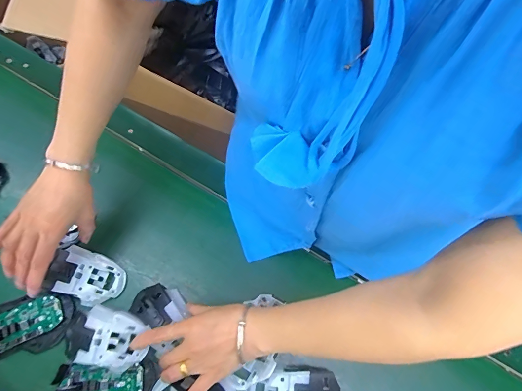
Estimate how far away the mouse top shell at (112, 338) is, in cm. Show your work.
Endpoints: (65, 347), (149, 347)
Real size ≈ 10.4 cm
Size in pixels = 149 − 65 = 84 px
Focal length ≈ 340 px
Depth = focal length × real size / size in pixels = 340 × 10.4 / 84 = 42.1 cm
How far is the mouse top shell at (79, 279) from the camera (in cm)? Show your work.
Endpoints: (51, 263), (123, 291)
Real size ≈ 10.3 cm
Size in pixels = √((123 − 51)² + (291 − 263)²) = 77 px
Depth = focal length × real size / size in pixels = 340 × 10.3 / 77 = 45.5 cm
